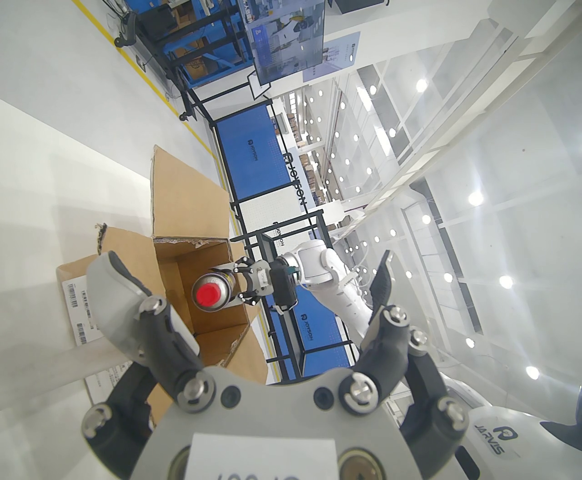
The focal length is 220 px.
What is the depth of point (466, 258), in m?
4.21
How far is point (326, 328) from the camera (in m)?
3.12
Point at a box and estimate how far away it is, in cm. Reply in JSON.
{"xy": [188, 240], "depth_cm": 37.4}
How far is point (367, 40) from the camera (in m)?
2.92
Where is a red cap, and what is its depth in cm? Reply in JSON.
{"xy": [209, 292], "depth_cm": 32.4}
